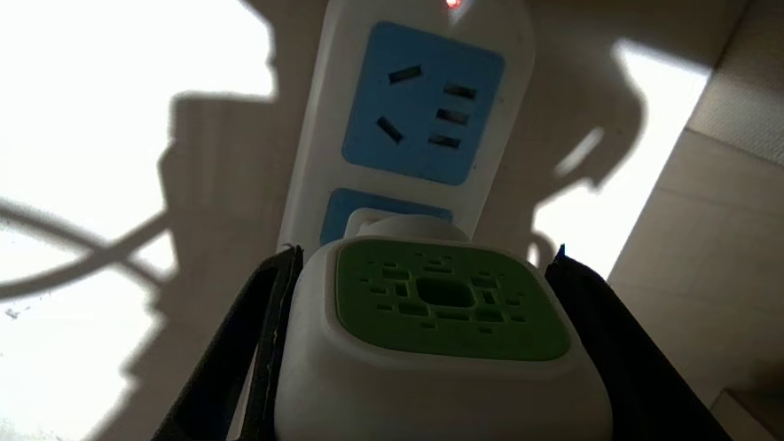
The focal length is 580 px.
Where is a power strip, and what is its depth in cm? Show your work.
Position in the image: (426, 51)
Edges: (310, 91), (510, 132)
Size in the image = √((510 − 310)² + (132 − 91)²) = 204 px
Actual size ≈ 6.0 cm
Depth = focal length × actual size / size in the image = 580 × 6.0 / 204 = 17.1 cm
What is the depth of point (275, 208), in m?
0.193
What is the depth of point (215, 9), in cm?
16.0
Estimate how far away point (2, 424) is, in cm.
22.0
